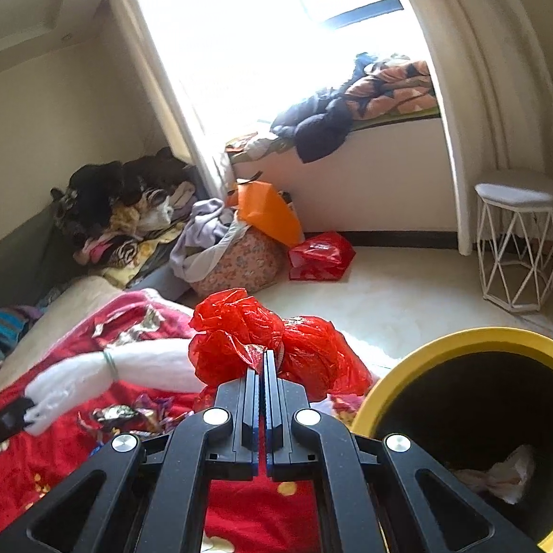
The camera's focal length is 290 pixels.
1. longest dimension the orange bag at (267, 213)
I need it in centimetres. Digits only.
42.4
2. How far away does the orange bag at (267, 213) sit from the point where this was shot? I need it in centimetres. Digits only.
151.0
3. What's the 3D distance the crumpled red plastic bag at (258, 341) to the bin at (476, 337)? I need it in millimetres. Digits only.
268
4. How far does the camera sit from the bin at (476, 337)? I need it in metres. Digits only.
0.253
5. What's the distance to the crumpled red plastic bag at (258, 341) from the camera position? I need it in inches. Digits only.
5.4
